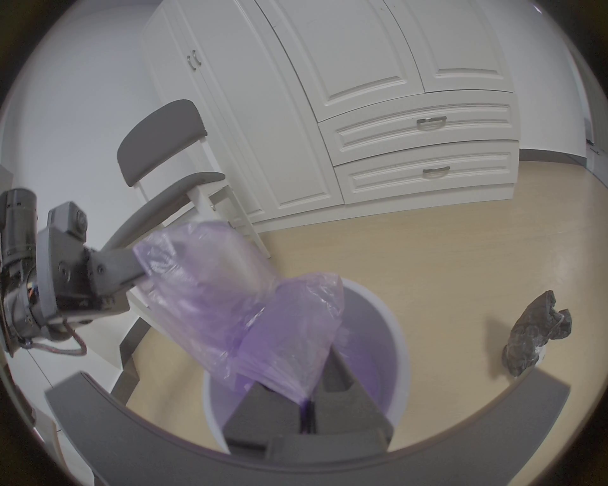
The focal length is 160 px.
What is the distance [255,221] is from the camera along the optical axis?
100.5cm

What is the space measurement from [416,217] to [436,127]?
1.141 feet

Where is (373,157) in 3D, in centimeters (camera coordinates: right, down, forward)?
(25.9, -32.4, 54.9)

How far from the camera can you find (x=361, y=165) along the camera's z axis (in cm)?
58.7

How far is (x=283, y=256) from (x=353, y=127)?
59.7 centimetres

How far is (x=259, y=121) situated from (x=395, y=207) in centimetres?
69.3

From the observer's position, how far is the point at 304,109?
0.512 m

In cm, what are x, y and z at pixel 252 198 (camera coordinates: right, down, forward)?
(-29.1, -25.3, 88.3)

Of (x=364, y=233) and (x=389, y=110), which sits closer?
(x=389, y=110)

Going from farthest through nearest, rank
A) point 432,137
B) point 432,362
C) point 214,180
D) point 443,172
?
point 443,172 > point 432,137 > point 214,180 > point 432,362

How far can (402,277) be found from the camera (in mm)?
417

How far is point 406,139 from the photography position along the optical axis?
45.8 cm

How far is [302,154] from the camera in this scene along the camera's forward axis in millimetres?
637

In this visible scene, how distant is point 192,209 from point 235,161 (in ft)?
2.043

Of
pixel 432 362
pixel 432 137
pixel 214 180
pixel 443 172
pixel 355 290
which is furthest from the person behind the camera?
pixel 443 172

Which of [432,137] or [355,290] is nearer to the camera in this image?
[355,290]

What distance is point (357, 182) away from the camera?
0.639m

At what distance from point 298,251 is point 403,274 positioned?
436 millimetres

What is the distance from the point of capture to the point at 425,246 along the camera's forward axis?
18.07 inches

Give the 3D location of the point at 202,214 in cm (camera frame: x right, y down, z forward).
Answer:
(-18.9, -5.3, 27.4)

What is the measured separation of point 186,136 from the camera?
17.43 inches

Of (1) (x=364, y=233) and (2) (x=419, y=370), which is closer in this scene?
(2) (x=419, y=370)

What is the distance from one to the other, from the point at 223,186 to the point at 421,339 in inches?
26.08
